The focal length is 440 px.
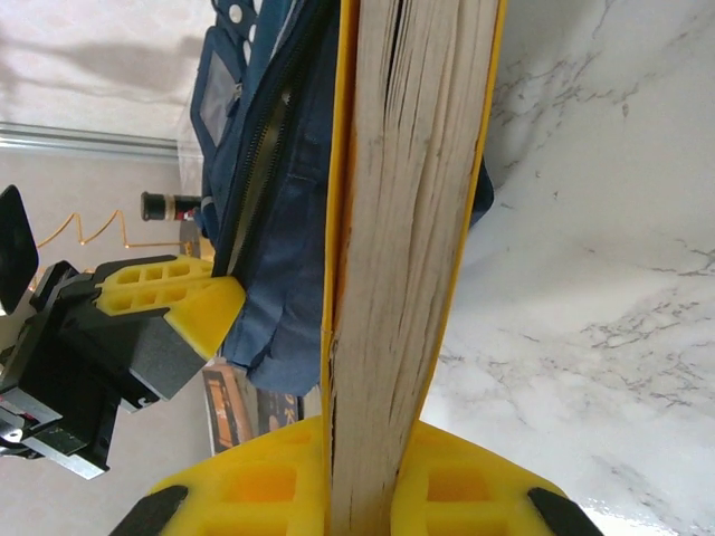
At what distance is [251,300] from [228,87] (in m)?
0.317

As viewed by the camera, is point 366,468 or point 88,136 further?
point 88,136

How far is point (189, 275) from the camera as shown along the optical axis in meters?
0.221

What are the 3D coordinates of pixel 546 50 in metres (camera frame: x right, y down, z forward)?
(0.091, -0.106, 0.208)

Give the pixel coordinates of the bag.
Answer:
(279, 169)

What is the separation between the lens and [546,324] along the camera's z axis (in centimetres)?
21.7

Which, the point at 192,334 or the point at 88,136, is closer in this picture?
the point at 192,334

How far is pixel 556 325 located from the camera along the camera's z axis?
21.2 centimetres

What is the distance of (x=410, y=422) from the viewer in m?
0.066

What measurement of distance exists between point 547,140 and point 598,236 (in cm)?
5.3

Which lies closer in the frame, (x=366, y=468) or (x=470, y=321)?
(x=366, y=468)

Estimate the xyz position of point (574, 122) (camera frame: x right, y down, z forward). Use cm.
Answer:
(9.9, -6.8, 19.9)

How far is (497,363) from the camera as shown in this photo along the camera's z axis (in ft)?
0.798

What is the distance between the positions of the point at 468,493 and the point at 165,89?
0.838m

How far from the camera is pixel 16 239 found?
0.185m

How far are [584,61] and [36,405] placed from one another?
0.901 ft

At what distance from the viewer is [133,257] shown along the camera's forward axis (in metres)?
0.856

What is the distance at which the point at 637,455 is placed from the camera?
0.605ft
